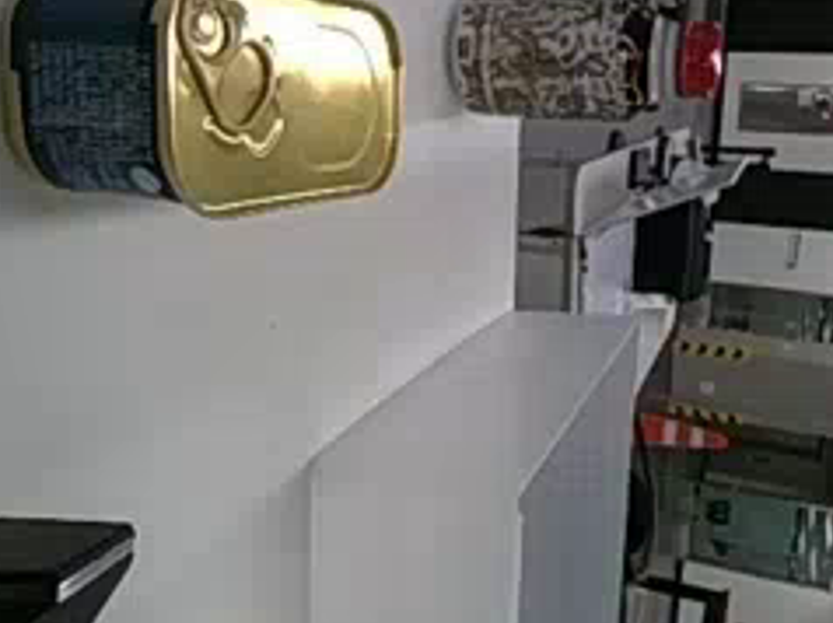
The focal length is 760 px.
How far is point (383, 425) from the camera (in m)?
0.339
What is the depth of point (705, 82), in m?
0.376
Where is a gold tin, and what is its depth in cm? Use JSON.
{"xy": [281, 89], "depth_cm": 19.1}
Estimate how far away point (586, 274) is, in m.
1.170
